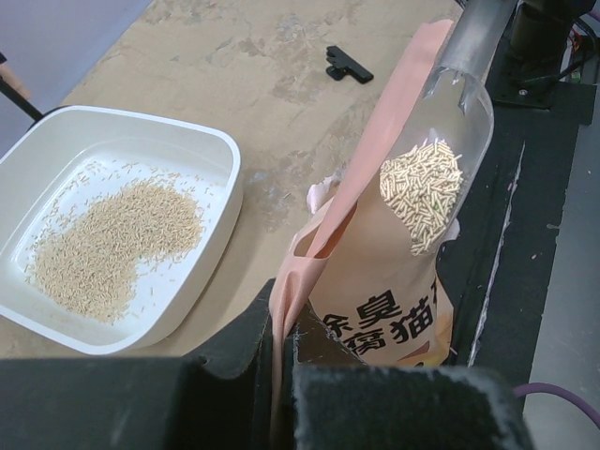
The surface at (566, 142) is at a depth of 41.2 cm.
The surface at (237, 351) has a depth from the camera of 7.9 cm.
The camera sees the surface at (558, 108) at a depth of 43.7 cm.
